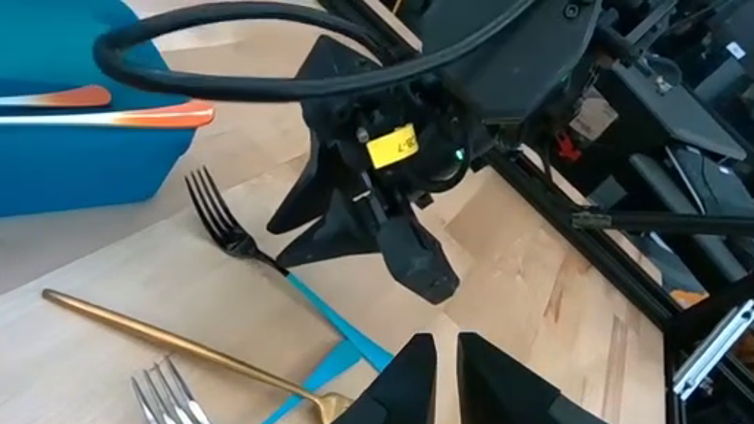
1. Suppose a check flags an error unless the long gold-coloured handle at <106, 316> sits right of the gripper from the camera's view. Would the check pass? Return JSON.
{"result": "no"}
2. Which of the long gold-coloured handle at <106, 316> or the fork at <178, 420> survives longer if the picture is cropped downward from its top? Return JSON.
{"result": "the fork"}
